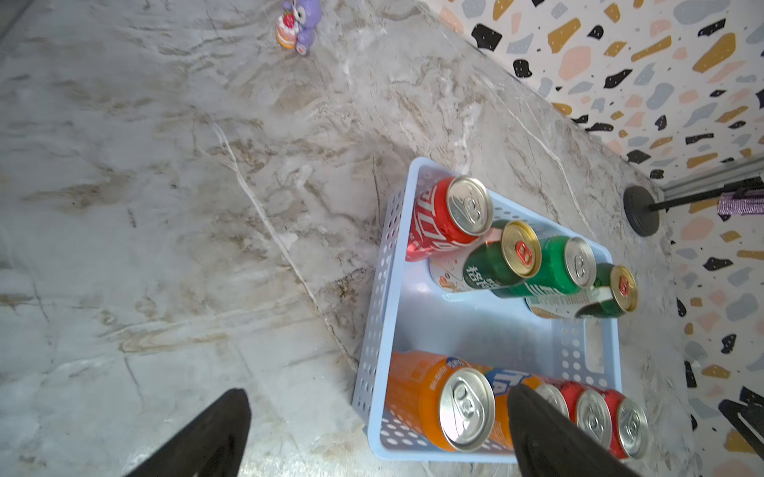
the red can at (452, 216) approach-axis distance ahead of gripper: 16 centimetres.
the bright green can at (566, 274) approach-axis distance ahead of gripper: 18 centimetres.
the orange can at (439, 398) approach-axis distance ahead of gripper: 7 centimetres.
the gold-topped can at (611, 299) approach-axis distance ahead of gripper: 19 centimetres.
the orange can at (439, 398) lateral offset from the gripper axis: 5 centimetres right.
the red can at (452, 216) left-right offset from the gripper axis: 6 centimetres right.
